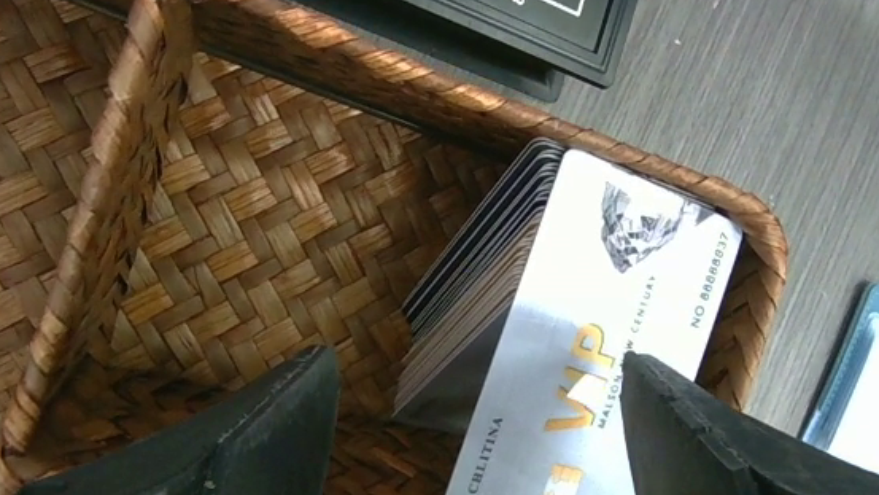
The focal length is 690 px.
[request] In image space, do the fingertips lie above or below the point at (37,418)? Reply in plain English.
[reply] In the photo, the fingertips are above the point at (37,418).
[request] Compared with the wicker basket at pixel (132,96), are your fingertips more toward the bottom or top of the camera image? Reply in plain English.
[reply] The fingertips are nearer the bottom of the camera image than the wicker basket at pixel (132,96).
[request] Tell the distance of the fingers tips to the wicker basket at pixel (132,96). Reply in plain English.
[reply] Around 3.2 inches to the wicker basket at pixel (132,96).
